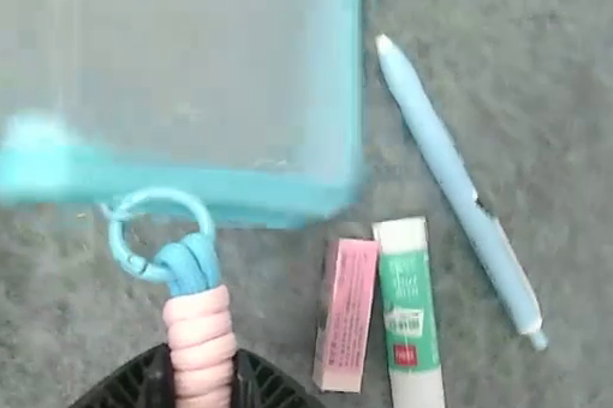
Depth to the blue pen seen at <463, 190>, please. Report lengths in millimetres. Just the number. 218
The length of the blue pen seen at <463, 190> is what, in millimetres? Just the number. 149
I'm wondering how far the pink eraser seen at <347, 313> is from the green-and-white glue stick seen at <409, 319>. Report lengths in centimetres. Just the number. 2.4
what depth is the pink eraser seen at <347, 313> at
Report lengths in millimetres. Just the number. 207
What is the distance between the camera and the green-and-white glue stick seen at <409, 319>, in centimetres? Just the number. 21.0
